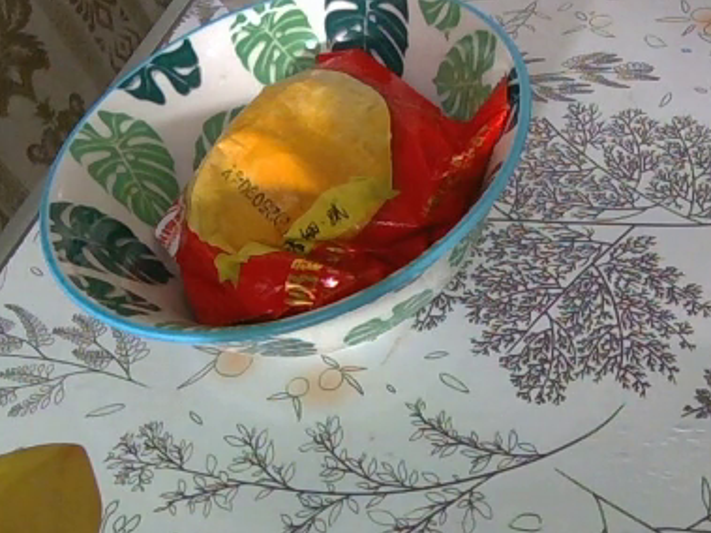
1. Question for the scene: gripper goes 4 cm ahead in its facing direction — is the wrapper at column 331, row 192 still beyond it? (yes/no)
yes
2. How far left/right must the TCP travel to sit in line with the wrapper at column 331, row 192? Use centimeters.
Approximately 3.0 cm to the left.
